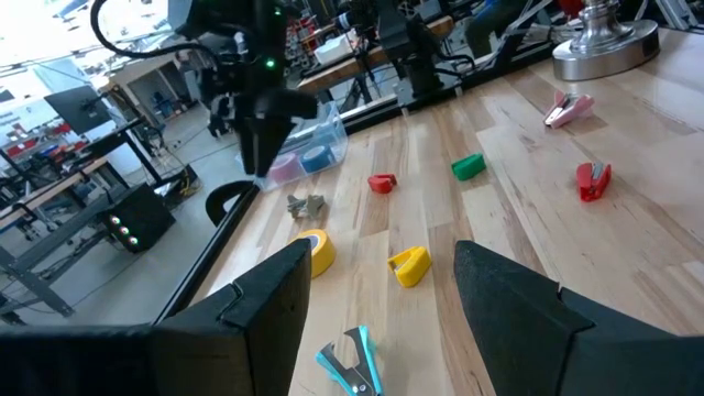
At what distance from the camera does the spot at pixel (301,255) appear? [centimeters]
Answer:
9.2 cm
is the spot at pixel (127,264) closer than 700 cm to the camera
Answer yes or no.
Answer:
yes
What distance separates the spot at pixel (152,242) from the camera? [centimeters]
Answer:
332.2 cm
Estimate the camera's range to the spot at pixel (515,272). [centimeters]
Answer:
8.2 cm
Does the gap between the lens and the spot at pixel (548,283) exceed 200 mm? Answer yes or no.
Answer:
no
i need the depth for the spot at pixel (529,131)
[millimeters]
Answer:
462 mm
